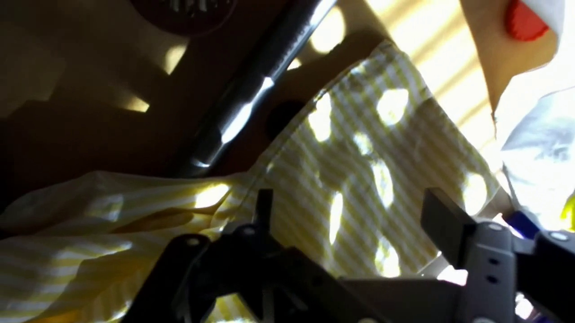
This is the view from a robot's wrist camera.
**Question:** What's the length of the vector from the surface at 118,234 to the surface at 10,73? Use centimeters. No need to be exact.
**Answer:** about 9 cm

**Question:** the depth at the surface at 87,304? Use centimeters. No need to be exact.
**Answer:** about 15 cm

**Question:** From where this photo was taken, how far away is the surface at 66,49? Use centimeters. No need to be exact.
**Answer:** about 15 cm

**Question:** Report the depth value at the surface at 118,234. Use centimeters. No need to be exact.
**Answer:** about 16 cm

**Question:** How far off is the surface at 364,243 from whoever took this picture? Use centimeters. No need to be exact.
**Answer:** about 19 cm

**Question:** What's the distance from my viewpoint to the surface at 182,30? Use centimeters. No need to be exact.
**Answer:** about 16 cm

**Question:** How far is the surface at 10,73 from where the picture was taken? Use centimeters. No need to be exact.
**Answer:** about 15 cm

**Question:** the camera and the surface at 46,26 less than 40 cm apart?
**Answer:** yep

